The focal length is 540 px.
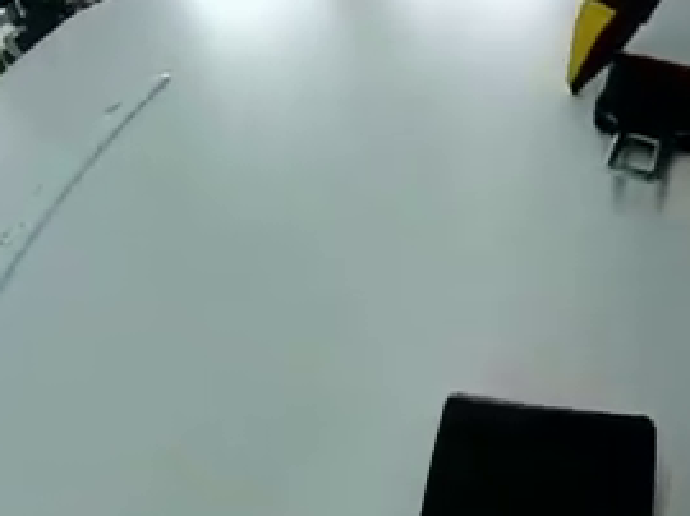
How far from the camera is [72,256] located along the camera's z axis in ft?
0.88

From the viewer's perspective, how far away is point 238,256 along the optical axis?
0.734 ft

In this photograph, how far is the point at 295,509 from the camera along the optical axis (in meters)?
0.14

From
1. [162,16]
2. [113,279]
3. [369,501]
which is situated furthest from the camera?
[162,16]

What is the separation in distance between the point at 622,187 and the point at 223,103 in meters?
0.24

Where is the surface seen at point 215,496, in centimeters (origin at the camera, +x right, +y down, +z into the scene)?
(-4.4, 7.0, 15.4)

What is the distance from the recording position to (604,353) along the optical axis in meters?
0.15

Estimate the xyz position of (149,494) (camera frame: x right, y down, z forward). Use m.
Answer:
(-0.070, 0.073, 0.162)

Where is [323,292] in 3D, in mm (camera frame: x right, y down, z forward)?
(-8, 12, 197)

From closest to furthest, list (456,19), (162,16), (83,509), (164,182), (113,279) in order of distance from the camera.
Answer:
1. (83,509)
2. (113,279)
3. (164,182)
4. (456,19)
5. (162,16)

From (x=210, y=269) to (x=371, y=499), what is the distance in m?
0.12

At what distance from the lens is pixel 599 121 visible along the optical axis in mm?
209

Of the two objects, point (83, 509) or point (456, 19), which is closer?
point (83, 509)

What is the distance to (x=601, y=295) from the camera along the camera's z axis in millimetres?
163

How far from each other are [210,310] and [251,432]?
0.06 metres

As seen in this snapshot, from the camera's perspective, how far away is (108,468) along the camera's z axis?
0.17 meters

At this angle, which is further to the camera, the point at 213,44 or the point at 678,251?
the point at 213,44

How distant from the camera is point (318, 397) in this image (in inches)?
6.59

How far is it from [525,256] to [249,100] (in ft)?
0.69

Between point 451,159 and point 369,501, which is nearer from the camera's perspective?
point 369,501

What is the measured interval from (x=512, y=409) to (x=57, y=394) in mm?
188

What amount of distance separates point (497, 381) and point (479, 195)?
85 millimetres

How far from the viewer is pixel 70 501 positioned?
6.65 inches
